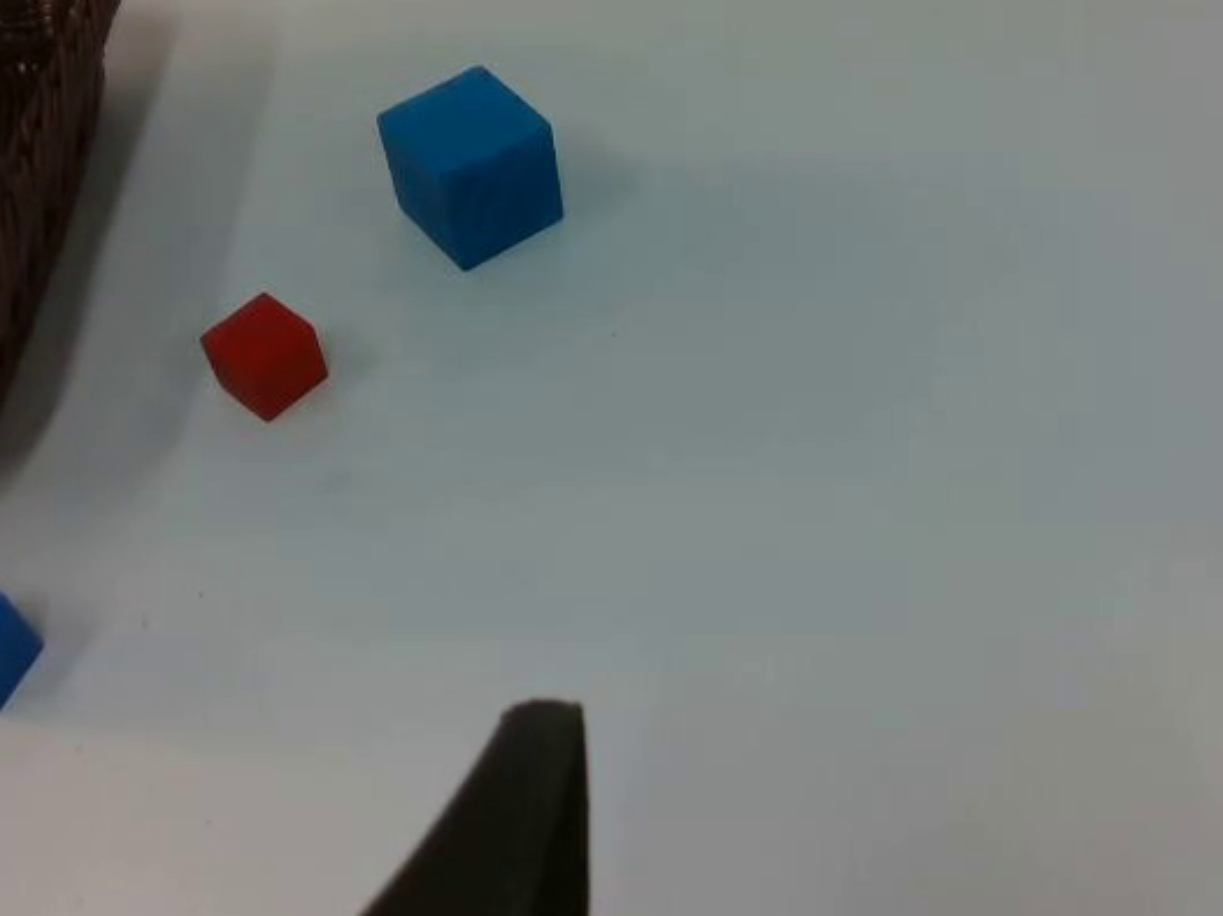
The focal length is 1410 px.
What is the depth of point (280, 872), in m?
0.404
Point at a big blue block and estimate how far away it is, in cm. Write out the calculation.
Pixel: (470, 152)
Edges: (435, 86), (513, 242)
Apparent size = sqrt((513 - 435)^2 + (242 - 86)^2) = 174 px
Physical size: about 6.6 cm
Distance from the camera = focal length * physical size / apparent size = 1410 * 6.6 / 174 = 53.5 cm
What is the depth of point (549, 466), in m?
0.492
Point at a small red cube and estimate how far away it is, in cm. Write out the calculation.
Pixel: (263, 352)
Edges: (223, 387), (309, 323)
Apparent size = sqrt((309 - 223)^2 + (387 - 323)^2) = 107 px
Physical size: about 3.8 cm
Distance from the camera = focal length * physical size / apparent size = 1410 * 3.8 / 107 = 50.1 cm
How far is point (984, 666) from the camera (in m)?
0.433
